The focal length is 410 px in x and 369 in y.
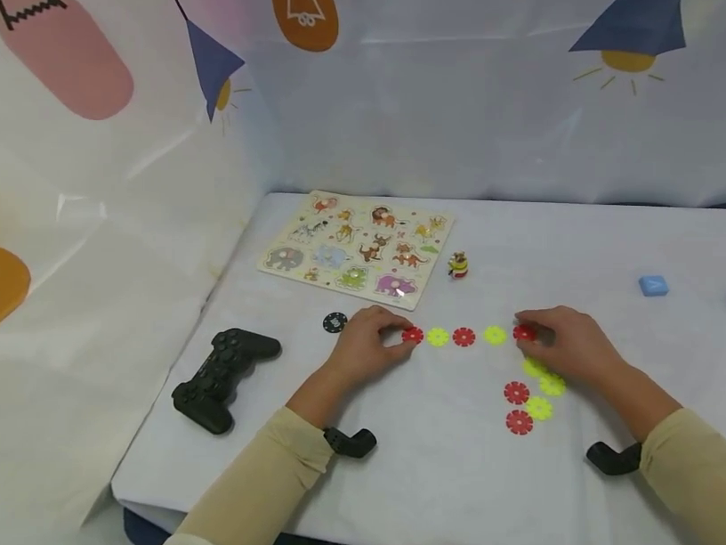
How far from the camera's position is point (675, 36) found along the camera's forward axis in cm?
45.5

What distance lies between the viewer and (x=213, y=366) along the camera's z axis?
1.906ft

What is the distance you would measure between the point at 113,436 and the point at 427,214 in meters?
0.58

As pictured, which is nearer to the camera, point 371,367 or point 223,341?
point 371,367

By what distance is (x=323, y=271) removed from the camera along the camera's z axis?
69.7 cm

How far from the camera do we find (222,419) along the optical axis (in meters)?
0.56

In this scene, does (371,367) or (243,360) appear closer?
(371,367)

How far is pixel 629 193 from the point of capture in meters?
0.65

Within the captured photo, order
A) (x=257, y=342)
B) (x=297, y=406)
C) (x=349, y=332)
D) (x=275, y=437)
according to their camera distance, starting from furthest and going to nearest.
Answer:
(x=257, y=342), (x=349, y=332), (x=297, y=406), (x=275, y=437)

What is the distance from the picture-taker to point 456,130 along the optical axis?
653 millimetres

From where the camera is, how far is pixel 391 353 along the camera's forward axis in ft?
1.81

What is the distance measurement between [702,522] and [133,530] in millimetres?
667

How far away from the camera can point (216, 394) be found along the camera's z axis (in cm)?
55.7

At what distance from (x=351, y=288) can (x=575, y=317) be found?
337 millimetres

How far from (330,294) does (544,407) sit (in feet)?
1.18

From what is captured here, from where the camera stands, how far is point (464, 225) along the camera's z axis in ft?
2.33

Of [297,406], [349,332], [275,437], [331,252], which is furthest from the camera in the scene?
[331,252]

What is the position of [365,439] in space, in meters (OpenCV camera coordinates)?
(0.004, 0.227, 0.499)

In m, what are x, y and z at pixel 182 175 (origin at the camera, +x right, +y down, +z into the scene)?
(-0.229, -0.138, 0.543)

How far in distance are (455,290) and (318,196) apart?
14.07 inches

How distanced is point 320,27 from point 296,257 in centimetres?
38.2

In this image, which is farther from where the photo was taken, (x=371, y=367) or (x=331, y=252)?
(x=331, y=252)

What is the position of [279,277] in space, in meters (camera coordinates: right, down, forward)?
(-0.140, 0.009, 0.706)
